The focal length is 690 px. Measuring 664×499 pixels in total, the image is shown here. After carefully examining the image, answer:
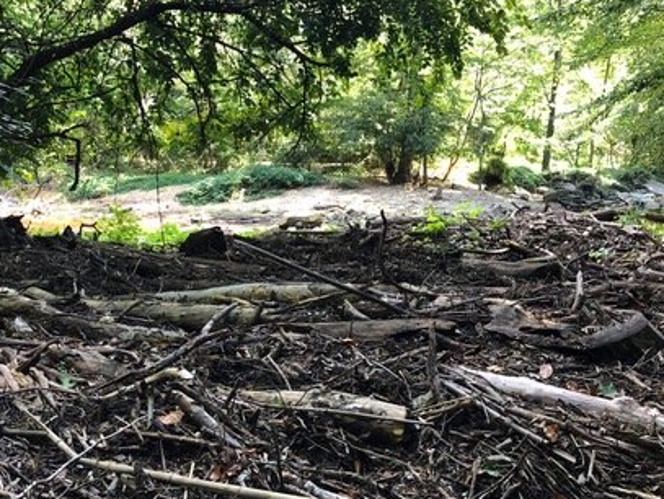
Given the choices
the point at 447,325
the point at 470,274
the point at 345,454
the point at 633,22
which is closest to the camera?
the point at 345,454

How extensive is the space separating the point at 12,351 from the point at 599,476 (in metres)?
2.54

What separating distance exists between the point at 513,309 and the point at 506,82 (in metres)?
17.9

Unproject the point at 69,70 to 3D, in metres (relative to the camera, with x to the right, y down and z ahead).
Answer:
(-3.00, -2.05, 7.99)

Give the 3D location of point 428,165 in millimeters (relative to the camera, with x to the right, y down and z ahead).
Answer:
(3161, -2751, 22293)

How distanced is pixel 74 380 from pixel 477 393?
174 centimetres

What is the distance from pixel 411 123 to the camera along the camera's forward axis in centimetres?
1955

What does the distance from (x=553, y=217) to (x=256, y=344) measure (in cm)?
621

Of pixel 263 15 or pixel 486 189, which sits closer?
pixel 263 15

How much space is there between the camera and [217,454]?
2485 mm

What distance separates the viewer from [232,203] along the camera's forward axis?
19240 mm

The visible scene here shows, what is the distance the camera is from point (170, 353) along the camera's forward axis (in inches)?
131

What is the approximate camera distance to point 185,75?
8396 millimetres

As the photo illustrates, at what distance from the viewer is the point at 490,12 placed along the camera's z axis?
7.61 m

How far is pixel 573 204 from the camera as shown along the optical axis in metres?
14.8

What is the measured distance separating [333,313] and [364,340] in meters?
0.53

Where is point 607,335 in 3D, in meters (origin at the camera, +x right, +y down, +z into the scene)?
(1.57, 0.49, 3.85)

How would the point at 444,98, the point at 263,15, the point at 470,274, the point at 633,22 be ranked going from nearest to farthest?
the point at 470,274 < the point at 263,15 < the point at 633,22 < the point at 444,98

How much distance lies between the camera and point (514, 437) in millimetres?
2774

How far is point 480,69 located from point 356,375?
18719 millimetres

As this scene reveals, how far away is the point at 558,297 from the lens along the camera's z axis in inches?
194

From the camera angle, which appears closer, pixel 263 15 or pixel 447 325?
pixel 447 325

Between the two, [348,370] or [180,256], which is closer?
[348,370]
